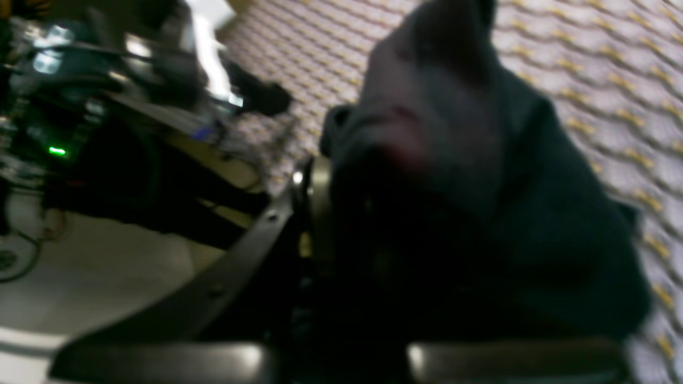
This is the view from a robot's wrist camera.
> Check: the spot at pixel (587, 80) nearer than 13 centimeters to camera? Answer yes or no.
no
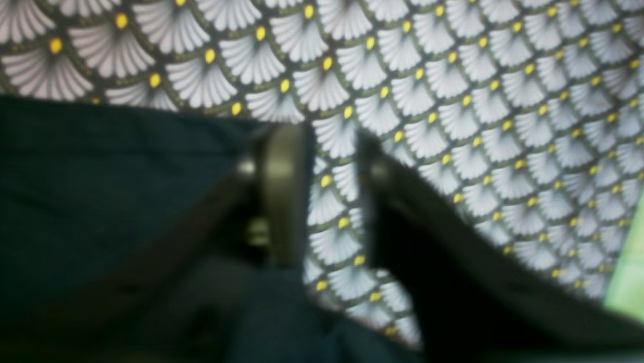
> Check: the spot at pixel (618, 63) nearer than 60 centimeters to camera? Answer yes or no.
yes
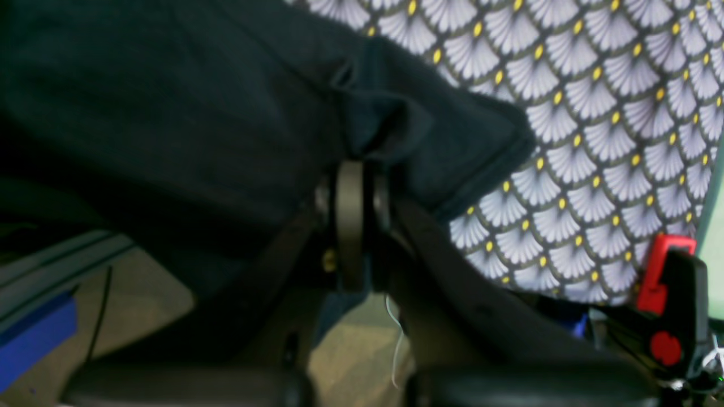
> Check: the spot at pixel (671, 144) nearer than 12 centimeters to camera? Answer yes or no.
no
